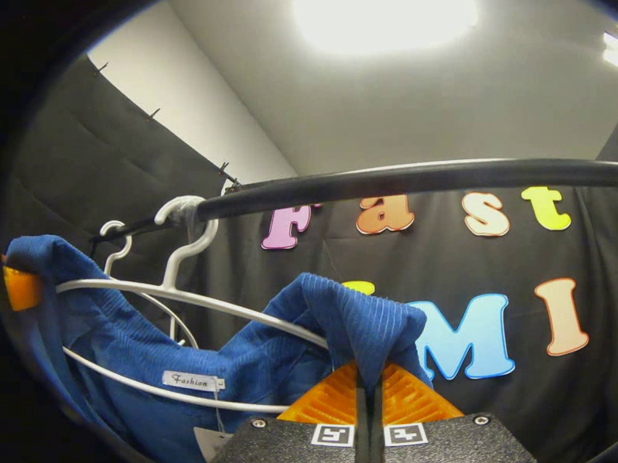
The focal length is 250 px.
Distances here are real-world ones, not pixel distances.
The straight-line distance between the point at [367, 91] and the point at [566, 155] is two hundred thirty-two centimetres.
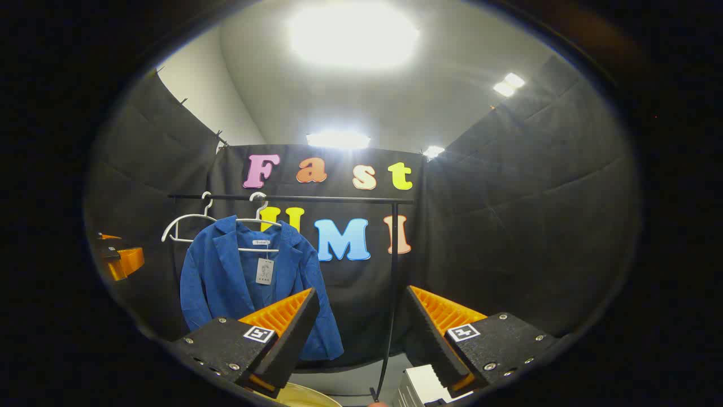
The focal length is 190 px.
The straight-line distance between the point at [262, 237] and the point at [277, 151] is one hundred three centimetres.
